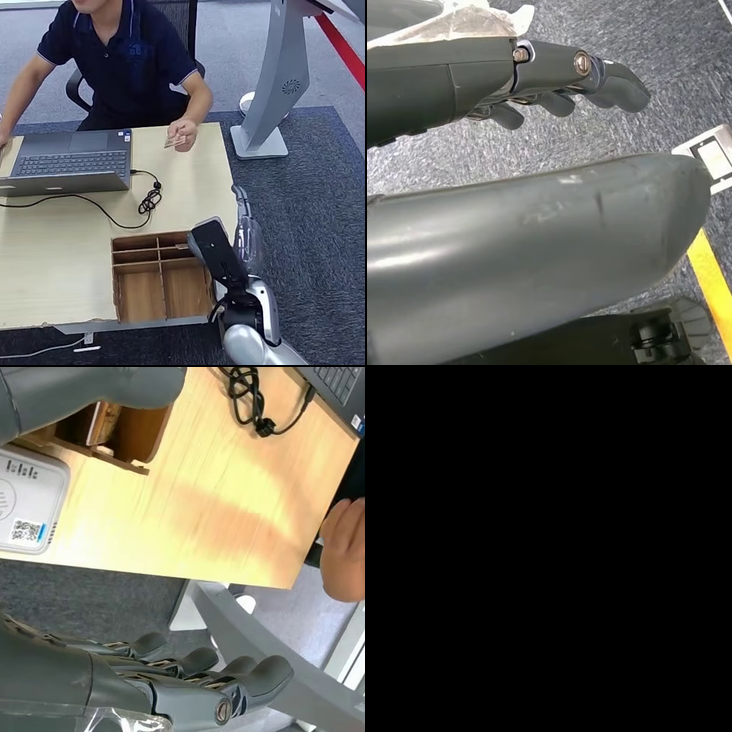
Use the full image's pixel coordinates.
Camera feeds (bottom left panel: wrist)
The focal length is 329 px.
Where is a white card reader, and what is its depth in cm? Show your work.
Location: (19, 500)
Edge pixels: (3, 550), (33, 452)
Span in the image = √((33 - 3)² + (550 - 452)²) = 102 px
Physical span ≈ 8.5 cm
Depth = focal length × physical span / span in the image = 329 × 8.5 / 102 = 27.4 cm
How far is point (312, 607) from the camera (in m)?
2.82
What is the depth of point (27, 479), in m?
0.26
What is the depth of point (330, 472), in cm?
58.6
